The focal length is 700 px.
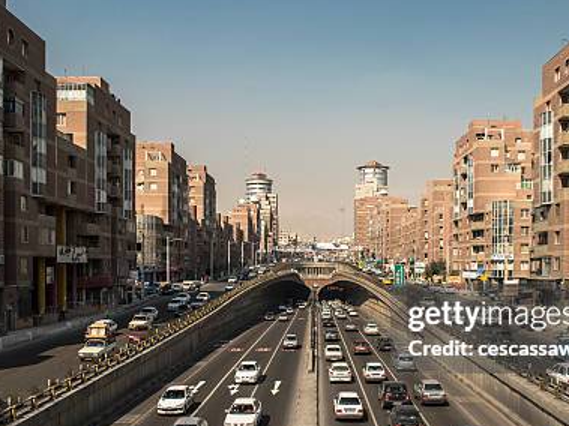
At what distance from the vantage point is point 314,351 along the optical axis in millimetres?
61122

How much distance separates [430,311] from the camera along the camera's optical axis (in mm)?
65770

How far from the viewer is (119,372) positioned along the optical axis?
4569cm

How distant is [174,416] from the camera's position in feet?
135

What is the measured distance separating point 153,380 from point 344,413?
2013 cm

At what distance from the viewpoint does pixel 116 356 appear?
49145 mm

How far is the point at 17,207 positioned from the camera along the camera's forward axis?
73.8 meters

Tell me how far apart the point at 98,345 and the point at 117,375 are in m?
11.3

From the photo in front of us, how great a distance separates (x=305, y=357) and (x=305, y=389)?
1923 cm

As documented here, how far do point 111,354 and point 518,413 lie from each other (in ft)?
95.1

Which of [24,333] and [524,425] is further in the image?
[24,333]

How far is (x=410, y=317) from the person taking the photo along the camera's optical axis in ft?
239

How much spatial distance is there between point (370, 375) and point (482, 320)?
9693mm

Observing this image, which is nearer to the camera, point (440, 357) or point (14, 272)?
point (440, 357)

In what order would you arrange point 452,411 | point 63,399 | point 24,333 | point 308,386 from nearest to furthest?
point 63,399 < point 452,411 < point 308,386 < point 24,333

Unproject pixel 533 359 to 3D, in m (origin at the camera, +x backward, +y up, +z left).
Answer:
(-42.27, -9.04, -15.39)

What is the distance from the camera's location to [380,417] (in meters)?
40.5

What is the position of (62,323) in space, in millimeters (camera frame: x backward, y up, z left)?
(-80360, -12667, 25421)

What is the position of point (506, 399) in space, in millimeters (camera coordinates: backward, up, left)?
(-41510, -11333, -13474)

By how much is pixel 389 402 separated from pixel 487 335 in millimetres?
12127

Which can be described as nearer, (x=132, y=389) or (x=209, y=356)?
(x=132, y=389)

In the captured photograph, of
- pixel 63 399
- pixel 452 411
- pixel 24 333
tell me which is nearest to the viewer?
pixel 63 399

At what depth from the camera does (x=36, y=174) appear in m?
79.5
